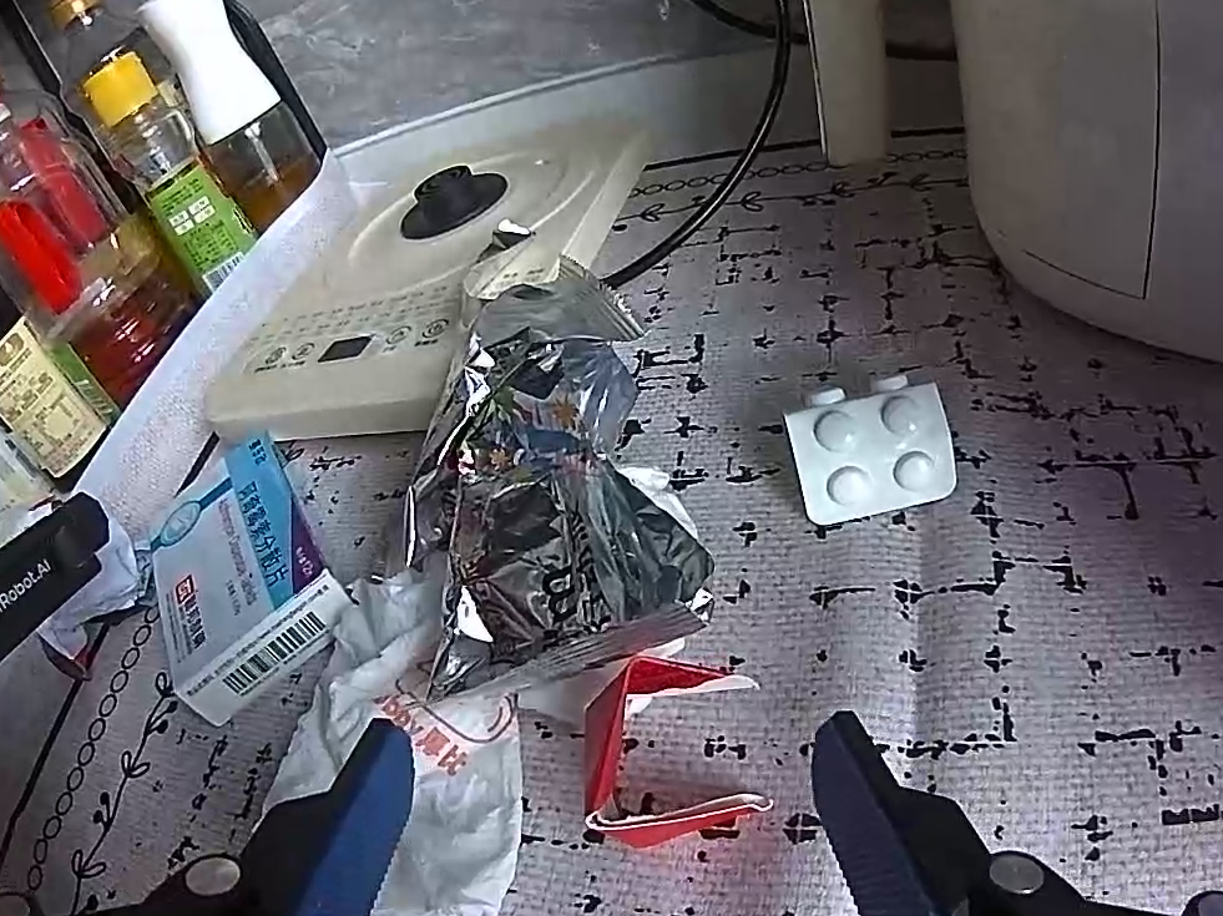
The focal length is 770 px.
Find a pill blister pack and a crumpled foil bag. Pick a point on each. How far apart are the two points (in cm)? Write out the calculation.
Pill blister pack: at (870, 451), depth ≈ 18.5 cm
Crumpled foil bag: at (546, 495), depth ≈ 17.0 cm
Offset across the image ≈ 8.1 cm
Depth offset = 18.5 - 17.0 = 1.5 cm
Distance = sqrt(offset across the image^2 + depth offset^2) = sqrt(8.1^2 + 1.5^2) = 8.2 cm
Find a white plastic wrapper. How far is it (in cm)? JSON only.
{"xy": [446, 794], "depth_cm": 17.3}
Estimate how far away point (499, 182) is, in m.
0.344
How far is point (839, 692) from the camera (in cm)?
16.4
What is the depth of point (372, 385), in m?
0.261
